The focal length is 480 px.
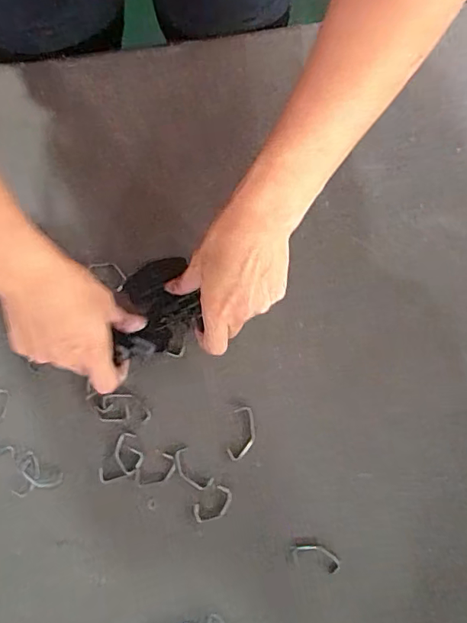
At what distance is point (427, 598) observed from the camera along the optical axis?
360 millimetres

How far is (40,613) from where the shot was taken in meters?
0.365

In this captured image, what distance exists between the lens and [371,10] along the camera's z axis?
0.259m

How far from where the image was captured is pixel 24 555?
1.220 ft

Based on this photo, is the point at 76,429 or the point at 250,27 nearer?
the point at 76,429

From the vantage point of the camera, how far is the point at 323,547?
14.69 inches

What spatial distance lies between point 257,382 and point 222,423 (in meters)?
0.045

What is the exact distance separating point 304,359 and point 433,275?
141 millimetres

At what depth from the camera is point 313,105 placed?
0.950 ft

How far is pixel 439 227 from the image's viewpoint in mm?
432

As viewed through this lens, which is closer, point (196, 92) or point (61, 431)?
point (61, 431)

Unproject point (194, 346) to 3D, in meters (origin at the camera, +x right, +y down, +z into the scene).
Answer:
(-0.034, 0.030, 0.412)

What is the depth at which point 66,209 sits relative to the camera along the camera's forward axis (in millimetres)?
436

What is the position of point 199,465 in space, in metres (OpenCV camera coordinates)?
(-0.028, 0.126, 0.391)

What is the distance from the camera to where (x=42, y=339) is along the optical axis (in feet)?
1.107

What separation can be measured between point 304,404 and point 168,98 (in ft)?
1.052

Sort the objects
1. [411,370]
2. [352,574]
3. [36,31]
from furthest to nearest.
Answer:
[36,31]
[411,370]
[352,574]

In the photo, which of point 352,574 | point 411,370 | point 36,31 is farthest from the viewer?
point 36,31

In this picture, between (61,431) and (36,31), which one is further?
(36,31)

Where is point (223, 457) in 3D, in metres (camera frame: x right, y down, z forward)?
(-0.008, 0.120, 0.392)

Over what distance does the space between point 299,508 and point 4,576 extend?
0.235 meters

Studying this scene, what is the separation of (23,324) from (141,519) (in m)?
0.180

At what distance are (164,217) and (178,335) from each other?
0.361 feet
